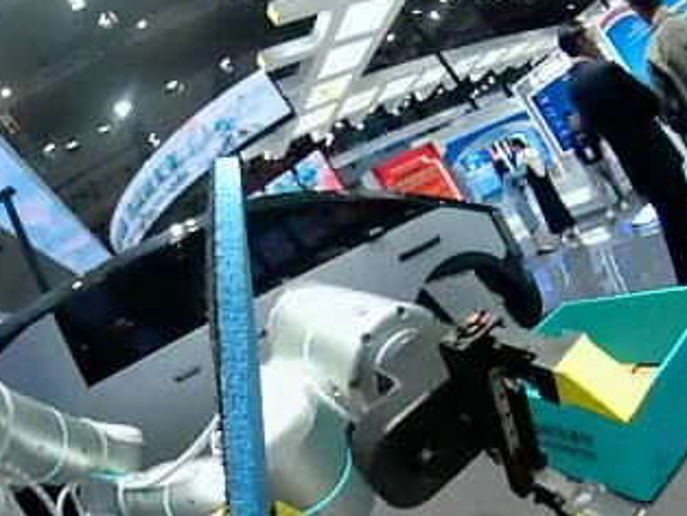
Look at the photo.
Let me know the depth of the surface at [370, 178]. 779.1 cm
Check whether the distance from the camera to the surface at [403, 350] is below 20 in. yes
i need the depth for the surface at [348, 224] 291.0 cm
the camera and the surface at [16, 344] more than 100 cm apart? yes
